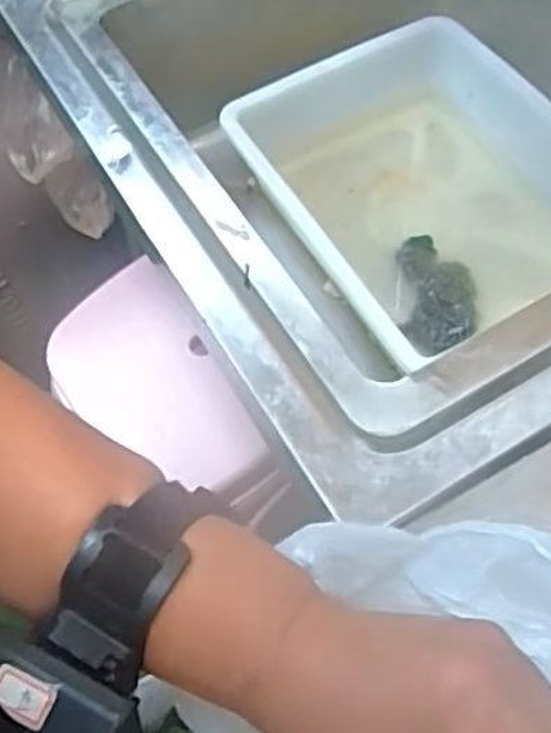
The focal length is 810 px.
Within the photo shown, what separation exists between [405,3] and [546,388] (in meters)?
0.57

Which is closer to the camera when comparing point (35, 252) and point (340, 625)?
point (340, 625)

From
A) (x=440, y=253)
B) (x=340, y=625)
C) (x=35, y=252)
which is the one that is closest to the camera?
(x=340, y=625)

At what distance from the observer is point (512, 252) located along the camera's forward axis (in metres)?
0.76

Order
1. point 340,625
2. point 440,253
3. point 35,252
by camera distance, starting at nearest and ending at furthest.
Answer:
point 340,625 < point 440,253 < point 35,252

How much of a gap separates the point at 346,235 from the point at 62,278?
0.39 m

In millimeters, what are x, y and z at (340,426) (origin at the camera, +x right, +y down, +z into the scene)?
(40, 35, 493)

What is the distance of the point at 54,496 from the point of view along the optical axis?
30.2 centimetres

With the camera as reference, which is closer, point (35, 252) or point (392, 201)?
point (392, 201)

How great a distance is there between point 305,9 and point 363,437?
574 mm

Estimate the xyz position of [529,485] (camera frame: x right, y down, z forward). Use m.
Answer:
(0.147, 0.068, 0.471)

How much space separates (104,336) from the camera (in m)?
0.88

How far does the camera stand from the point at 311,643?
275 mm

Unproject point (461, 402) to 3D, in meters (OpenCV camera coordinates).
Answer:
(0.115, 0.021, 0.503)

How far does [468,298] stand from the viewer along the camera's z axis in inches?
28.74

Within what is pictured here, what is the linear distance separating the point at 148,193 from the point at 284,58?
38.1 centimetres

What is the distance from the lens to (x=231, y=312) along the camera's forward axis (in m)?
0.54

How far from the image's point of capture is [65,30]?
69.0 centimetres

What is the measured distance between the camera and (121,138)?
2.014 feet

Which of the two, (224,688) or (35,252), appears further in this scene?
(35,252)

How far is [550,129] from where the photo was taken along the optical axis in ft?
2.58

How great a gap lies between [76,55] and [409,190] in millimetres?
353

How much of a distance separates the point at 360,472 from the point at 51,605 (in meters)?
0.23
